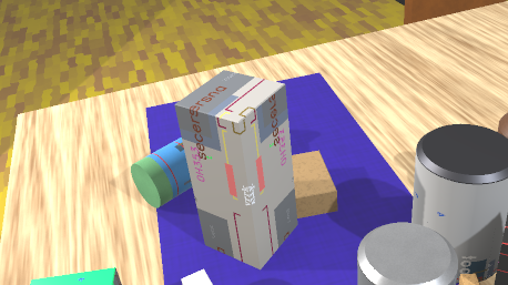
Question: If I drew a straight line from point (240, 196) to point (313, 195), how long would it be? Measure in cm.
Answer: 9.9 cm.

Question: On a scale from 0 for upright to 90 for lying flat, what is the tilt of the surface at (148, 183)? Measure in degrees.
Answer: 2 degrees.

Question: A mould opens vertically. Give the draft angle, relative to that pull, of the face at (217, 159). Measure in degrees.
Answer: 0 degrees.

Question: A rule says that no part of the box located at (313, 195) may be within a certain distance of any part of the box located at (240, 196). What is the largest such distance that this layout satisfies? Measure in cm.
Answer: 0.5 cm.

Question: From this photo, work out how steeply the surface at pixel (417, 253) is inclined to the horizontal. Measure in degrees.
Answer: 0 degrees.

